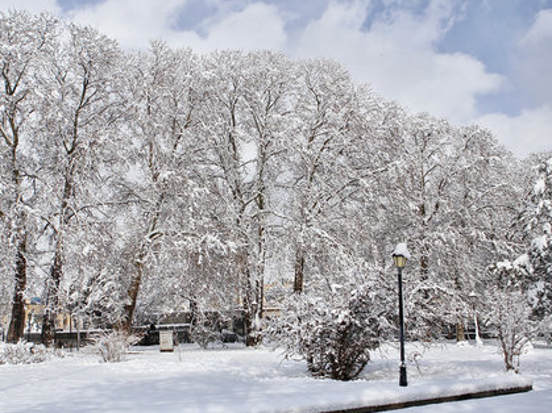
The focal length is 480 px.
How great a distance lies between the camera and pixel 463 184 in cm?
2774

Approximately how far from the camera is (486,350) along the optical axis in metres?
20.6

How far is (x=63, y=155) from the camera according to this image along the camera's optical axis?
20.4 meters

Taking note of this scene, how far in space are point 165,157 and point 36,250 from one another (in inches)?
273

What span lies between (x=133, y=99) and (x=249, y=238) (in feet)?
28.4

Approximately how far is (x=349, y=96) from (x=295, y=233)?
763cm

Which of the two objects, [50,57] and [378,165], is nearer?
[50,57]

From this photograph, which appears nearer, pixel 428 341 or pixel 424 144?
pixel 428 341

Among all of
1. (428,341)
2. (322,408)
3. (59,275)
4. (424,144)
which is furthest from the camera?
(424,144)

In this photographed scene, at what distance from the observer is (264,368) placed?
15.1 meters

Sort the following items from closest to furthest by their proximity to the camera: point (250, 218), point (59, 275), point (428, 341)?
point (428, 341)
point (59, 275)
point (250, 218)

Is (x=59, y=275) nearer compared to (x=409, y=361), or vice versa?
(x=409, y=361)

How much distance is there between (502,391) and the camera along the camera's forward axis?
367 inches

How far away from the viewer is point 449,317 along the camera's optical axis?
631 inches

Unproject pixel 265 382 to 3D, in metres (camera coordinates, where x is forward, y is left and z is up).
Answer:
(12.11, 0.28, -4.43)

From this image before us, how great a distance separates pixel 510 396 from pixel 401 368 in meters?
2.26

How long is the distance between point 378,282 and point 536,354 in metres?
8.11

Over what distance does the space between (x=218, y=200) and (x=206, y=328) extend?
7693mm

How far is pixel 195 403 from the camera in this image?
7641mm

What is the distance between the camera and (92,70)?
838 inches

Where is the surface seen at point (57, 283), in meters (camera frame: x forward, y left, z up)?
(19.80, 9.26, -3.26)

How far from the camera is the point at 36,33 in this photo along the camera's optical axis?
66.2 feet

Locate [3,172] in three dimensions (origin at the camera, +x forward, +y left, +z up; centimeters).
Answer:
(1906, 1124, 138)
